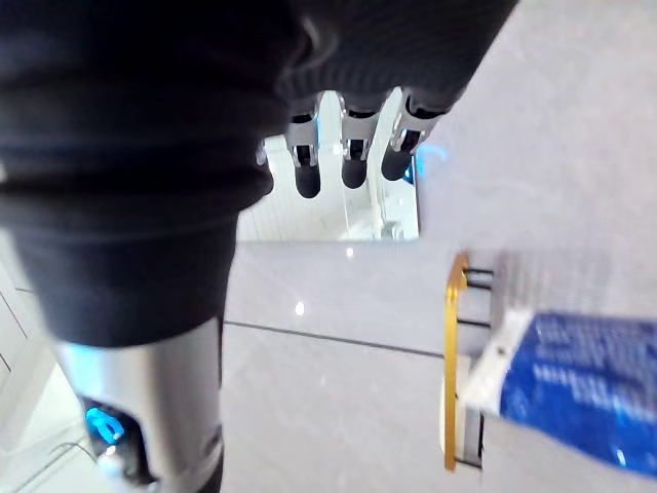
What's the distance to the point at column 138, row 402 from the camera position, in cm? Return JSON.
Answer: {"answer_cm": 6.8}
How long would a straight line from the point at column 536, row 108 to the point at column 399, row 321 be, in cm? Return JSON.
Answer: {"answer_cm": 35.3}
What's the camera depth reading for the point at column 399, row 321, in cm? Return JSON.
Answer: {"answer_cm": 53.7}
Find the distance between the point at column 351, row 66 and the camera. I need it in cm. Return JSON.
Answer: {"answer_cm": 6.8}
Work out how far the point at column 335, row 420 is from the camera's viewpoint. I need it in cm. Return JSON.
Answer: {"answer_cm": 66.7}
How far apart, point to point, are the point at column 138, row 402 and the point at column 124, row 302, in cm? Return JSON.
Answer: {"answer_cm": 2.4}
